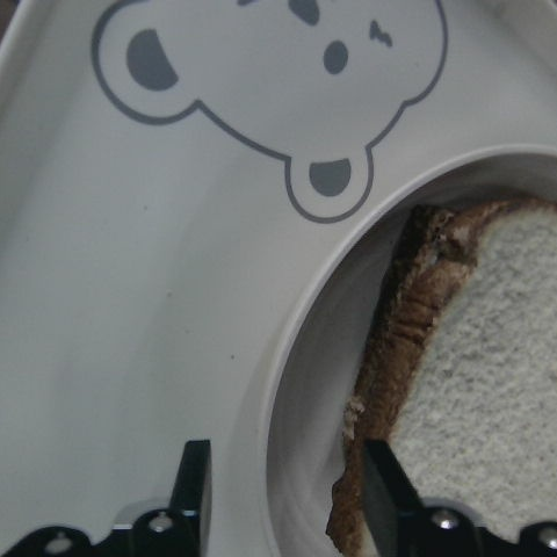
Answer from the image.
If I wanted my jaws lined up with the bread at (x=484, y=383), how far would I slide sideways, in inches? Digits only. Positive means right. 2.7
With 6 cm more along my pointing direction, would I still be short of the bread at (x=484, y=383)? nope
